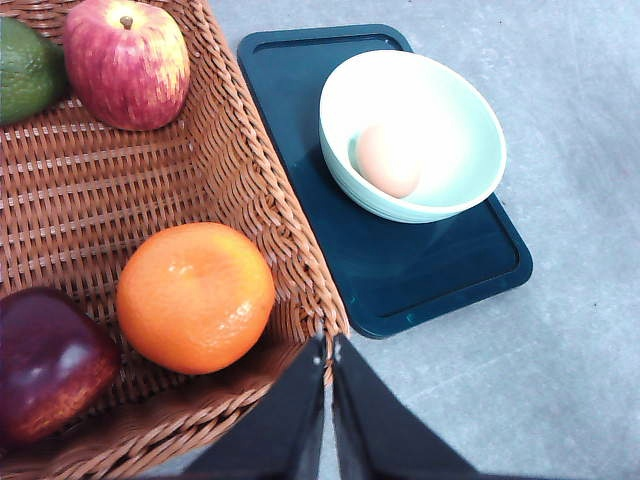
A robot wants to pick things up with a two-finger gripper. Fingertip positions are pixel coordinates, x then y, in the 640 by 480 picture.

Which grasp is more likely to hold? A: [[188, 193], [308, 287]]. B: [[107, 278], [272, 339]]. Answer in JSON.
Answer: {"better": "B", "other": "slips"}

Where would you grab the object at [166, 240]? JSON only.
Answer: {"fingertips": [[130, 250], [267, 346]]}

